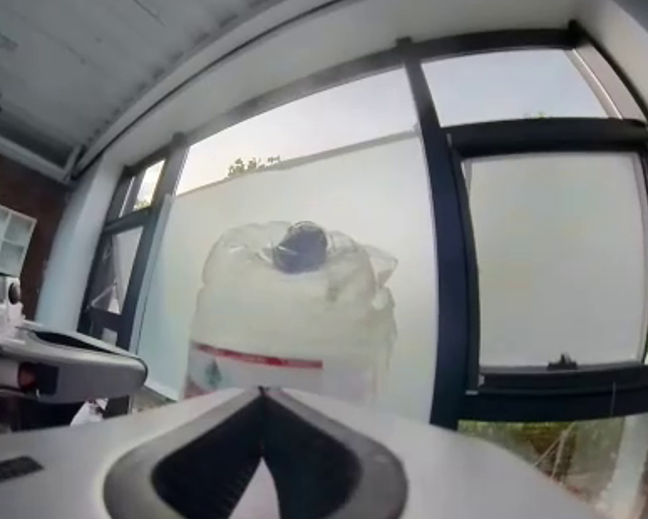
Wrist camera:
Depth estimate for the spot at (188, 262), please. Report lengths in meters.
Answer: The camera is 1.285 m from the spot at (188, 262).
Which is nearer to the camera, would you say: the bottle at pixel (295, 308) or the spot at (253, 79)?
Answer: It's the bottle at pixel (295, 308).
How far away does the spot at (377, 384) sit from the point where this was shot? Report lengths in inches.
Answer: Depth: 11.6 in.
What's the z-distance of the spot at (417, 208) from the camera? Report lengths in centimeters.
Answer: About 91.0 cm from the camera.
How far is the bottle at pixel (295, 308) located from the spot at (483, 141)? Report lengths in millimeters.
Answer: Best guess: 949 mm.
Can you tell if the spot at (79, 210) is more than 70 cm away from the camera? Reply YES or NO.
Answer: YES.
